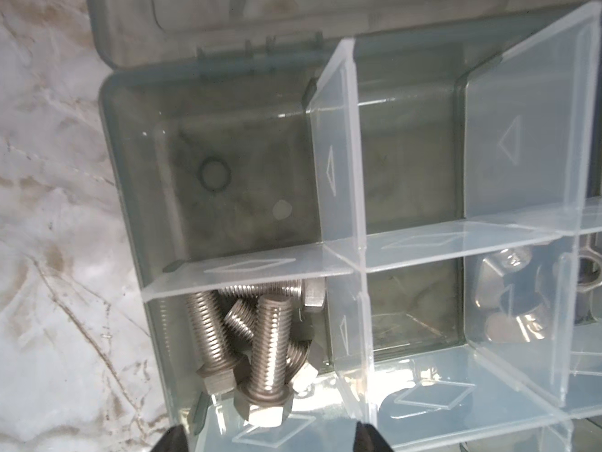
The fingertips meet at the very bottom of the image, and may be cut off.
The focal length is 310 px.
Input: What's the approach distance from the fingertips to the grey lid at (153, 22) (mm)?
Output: about 106 mm
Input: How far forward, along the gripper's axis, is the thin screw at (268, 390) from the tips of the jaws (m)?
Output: about 0.039 m
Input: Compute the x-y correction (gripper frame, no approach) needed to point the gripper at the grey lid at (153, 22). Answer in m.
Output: 0.051 m left / 0.118 m up
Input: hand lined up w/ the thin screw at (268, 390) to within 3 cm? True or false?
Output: true
